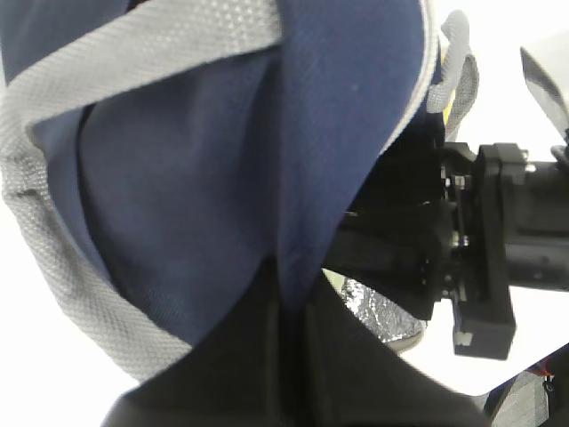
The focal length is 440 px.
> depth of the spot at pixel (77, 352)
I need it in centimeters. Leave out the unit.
25.5
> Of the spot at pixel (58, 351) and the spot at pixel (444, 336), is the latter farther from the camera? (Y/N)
Y
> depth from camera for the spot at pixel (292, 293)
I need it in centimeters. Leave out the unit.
10.1
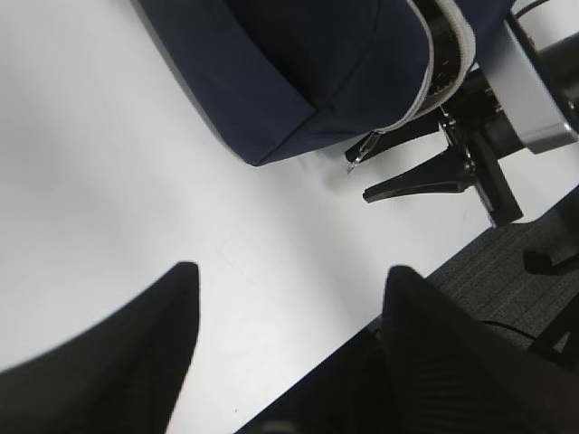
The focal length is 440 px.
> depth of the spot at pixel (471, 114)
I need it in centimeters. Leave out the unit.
26.5
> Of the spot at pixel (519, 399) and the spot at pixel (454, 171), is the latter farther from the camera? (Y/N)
Y
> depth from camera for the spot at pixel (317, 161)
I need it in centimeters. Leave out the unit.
35.9
